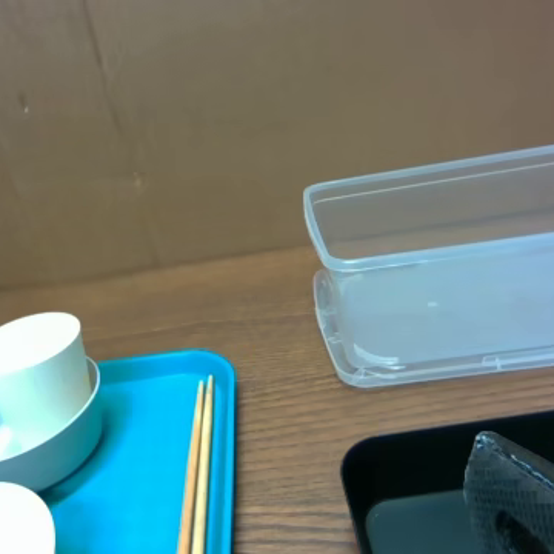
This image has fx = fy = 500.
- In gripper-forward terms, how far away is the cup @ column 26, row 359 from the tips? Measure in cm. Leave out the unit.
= 21.4
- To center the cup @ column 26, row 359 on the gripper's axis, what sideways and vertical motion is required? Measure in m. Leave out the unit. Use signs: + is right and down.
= (-0.138, 0.123)
